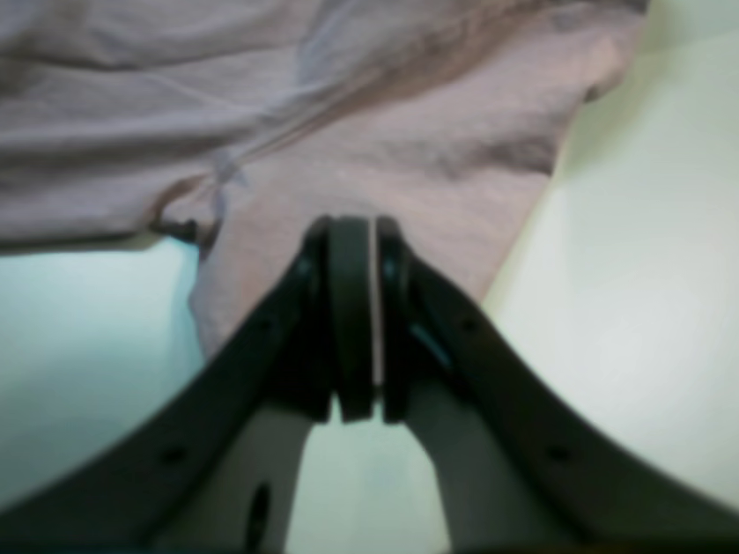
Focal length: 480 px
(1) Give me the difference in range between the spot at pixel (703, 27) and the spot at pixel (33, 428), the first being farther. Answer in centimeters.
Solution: About 10.6 cm further away.
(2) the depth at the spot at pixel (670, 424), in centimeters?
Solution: Close to 18.3 cm.
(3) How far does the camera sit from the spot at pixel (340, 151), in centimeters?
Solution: About 19.8 cm from the camera.
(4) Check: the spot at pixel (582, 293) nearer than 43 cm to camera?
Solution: Yes
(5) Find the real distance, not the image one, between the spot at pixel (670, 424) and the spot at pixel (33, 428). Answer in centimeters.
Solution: Roughly 22.6 cm.
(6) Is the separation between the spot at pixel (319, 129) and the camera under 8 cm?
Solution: No
